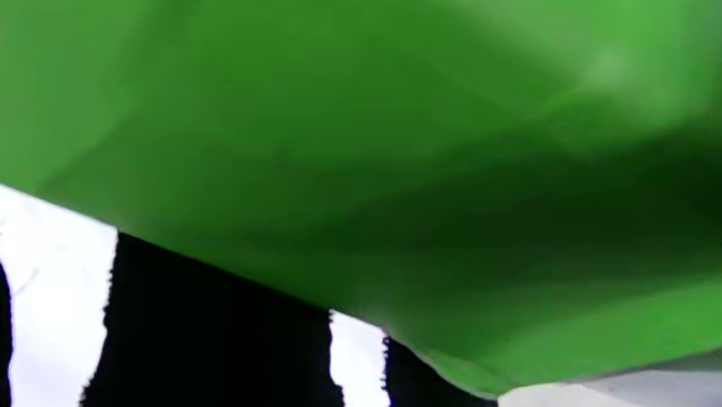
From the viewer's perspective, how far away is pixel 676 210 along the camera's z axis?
76mm

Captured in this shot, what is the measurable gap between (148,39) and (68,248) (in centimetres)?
42.3

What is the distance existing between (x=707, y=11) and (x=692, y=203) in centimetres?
1.9

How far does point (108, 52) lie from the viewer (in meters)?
0.06

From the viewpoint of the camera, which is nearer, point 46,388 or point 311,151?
point 311,151

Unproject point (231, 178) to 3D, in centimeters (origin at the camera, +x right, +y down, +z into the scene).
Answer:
(-1.5, -0.3, 7.5)

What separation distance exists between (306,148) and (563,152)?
25 mm

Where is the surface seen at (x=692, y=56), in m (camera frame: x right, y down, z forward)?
(0.029, -0.013, 0.068)

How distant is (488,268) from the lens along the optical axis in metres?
0.09

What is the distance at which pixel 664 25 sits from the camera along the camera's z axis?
0.07 meters

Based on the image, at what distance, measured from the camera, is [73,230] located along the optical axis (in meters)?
0.44

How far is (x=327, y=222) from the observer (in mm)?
80

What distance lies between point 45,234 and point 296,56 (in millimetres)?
429

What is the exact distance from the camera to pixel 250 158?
0.07m

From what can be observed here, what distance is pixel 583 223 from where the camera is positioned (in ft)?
0.26

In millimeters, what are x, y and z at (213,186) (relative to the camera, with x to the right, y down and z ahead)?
(-17, -2, 76)

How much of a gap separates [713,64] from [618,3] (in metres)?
0.01

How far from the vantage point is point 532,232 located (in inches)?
3.15

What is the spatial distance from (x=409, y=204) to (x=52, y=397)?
0.43m

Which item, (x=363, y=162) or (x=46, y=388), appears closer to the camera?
(x=363, y=162)
